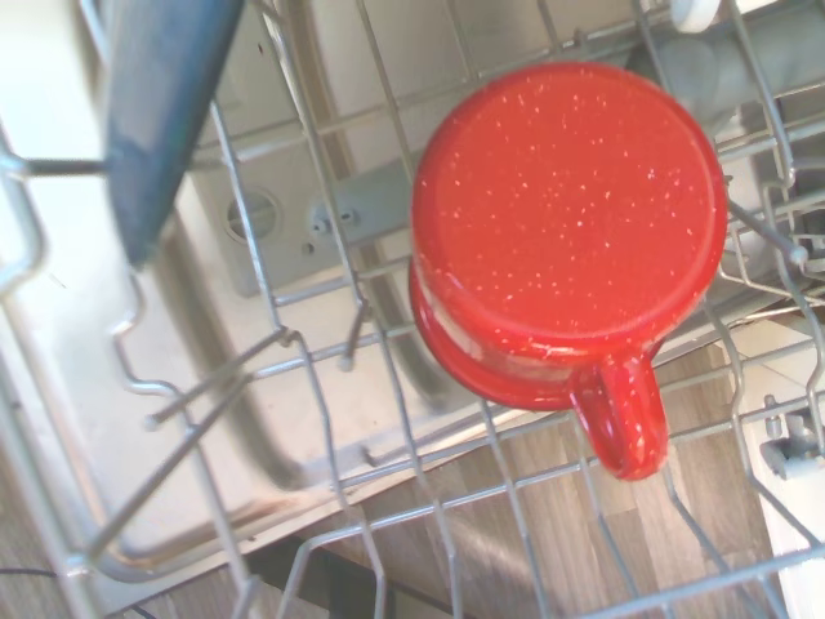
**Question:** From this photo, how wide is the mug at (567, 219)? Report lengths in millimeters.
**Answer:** 75 mm, roughly.

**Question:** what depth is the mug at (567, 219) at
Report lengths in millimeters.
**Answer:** 195 mm or so.

